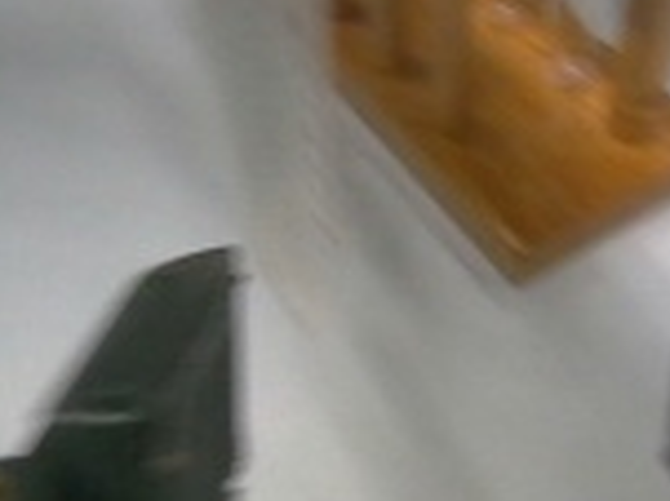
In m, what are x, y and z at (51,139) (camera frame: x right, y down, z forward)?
(-0.084, -0.033, 0.291)

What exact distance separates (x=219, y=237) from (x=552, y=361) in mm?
94

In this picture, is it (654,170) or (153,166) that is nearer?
(654,170)

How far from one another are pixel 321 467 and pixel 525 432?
4.7 cm

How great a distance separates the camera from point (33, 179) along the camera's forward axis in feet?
0.922

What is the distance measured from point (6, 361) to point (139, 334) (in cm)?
17.2

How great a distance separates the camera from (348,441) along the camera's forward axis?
221 mm

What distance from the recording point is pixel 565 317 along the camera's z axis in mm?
237

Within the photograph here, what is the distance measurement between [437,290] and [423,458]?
0.154 feet

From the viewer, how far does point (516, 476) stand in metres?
0.212

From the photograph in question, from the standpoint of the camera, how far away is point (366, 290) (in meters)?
0.247

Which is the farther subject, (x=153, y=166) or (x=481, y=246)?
(x=153, y=166)

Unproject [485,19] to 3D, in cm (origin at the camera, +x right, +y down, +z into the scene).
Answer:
(4.5, -6.8, 28.5)

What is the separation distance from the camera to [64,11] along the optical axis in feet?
1.078

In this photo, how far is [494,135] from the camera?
256 millimetres

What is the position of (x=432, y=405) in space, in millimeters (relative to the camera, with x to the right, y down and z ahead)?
(23, 36, 224)

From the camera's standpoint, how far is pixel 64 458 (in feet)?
0.231

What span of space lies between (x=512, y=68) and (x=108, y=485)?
0.223 metres

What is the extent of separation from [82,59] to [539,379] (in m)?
0.180

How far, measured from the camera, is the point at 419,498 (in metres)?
0.211
